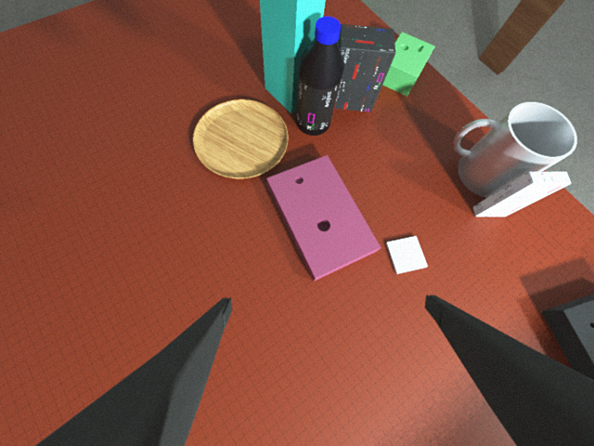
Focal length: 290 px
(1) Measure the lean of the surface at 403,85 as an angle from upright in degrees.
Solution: 0
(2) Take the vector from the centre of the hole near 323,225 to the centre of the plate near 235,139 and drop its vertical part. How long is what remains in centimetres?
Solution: 20
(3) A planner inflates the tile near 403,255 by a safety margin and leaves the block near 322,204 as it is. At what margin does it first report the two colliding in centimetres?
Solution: 2
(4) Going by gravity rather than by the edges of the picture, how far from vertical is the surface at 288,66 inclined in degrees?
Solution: 0
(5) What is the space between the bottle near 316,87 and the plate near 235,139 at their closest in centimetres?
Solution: 2
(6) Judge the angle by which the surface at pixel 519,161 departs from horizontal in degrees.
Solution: 90
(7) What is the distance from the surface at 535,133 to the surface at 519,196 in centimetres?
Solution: 12
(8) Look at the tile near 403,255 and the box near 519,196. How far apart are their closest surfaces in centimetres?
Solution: 11
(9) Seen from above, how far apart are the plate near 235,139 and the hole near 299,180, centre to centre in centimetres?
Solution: 13
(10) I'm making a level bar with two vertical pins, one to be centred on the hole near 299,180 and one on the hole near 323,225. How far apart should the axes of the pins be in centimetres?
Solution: 8
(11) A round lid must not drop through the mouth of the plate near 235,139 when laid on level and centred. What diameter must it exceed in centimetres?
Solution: 15
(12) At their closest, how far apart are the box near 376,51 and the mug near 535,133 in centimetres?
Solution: 14
